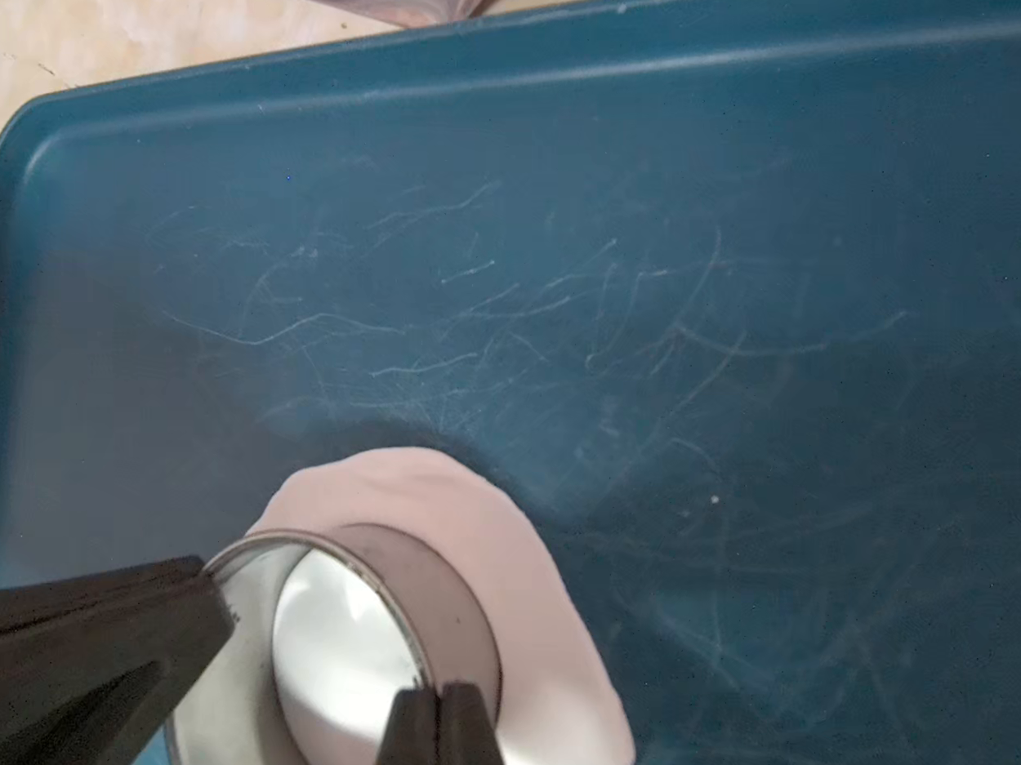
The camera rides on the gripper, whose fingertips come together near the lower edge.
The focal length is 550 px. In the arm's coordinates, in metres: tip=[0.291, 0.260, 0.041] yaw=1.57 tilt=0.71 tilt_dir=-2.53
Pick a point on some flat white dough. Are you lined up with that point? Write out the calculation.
Flat white dough: pixel (542, 615)
Where the gripper would land if it went straight down: (474, 692)
Offset right in the picture ≈ 0.012 m
Offset up in the picture ≈ 0.014 m
Picture right, in the arm's axes = (cos(yaw), sin(yaw)) = (cos(1.57), sin(1.57)) = (0.001, 1.000)
Picture up, in the arm's axes = (-sin(yaw), cos(yaw)) = (-1.000, 0.001)
Move = offset right * picture right + offset up * picture up = 0.012 * (0.001, 1.000) + 0.014 * (-1.000, 0.001) = (-0.014, 0.012) m
New position = tip + move = (0.291, 0.260) + (-0.014, 0.012) = (0.277, 0.272) m
Distance to move = sqrt((-0.014)^2 + 0.012^2) = 0.018 m
Lined up (within 0.02 m)? 0.018 < 0.02, so yes
